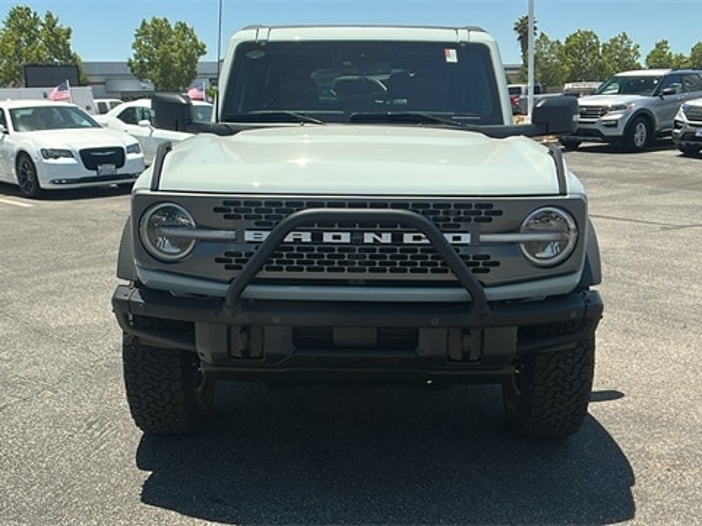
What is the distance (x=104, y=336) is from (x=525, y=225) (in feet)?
11.2

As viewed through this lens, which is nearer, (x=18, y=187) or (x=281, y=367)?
(x=281, y=367)

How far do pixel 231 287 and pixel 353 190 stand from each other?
0.56 meters

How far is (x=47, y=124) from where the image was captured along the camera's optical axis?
13459 mm

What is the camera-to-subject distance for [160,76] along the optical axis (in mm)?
71946

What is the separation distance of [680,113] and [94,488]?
16762 mm

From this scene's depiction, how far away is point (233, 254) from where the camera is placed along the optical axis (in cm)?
298

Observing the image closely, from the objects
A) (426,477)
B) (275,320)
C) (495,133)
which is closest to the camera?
(275,320)

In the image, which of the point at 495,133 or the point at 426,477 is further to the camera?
the point at 495,133

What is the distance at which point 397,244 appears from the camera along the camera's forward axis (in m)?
2.93

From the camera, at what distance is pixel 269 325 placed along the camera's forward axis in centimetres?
288

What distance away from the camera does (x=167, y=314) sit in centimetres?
299

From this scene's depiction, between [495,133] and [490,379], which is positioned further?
[495,133]

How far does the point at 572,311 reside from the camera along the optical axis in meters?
2.99

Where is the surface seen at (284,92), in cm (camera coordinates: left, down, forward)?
(37, -96, 452)

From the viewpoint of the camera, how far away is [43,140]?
12635mm

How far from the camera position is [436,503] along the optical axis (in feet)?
10.5

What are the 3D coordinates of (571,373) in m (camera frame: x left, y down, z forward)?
(-0.92, 0.46, 3.34)

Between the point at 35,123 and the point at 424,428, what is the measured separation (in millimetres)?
11463

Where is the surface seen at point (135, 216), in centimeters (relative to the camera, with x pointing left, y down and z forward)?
(81, -17, 303)

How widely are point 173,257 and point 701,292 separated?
193 inches

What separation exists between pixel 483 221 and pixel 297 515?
1.34 meters

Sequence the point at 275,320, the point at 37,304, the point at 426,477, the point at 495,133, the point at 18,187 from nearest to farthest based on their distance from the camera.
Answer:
the point at 275,320 → the point at 426,477 → the point at 495,133 → the point at 37,304 → the point at 18,187
